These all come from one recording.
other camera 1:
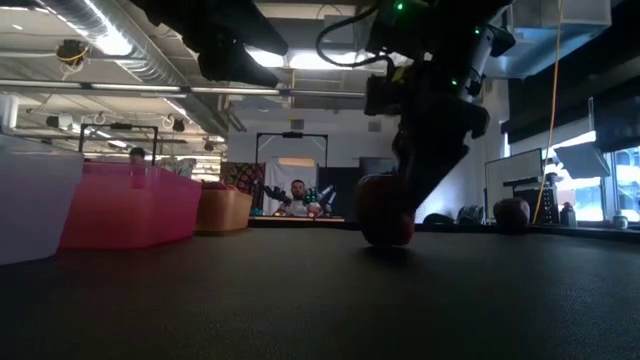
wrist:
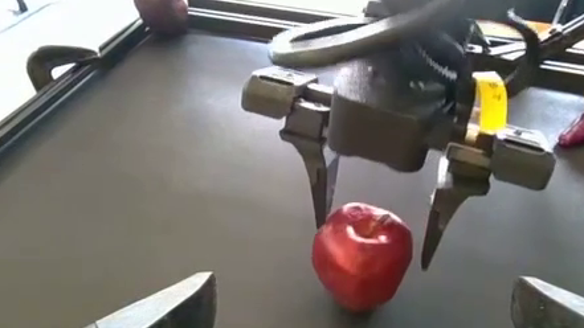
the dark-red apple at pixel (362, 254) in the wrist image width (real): 2.5 inches
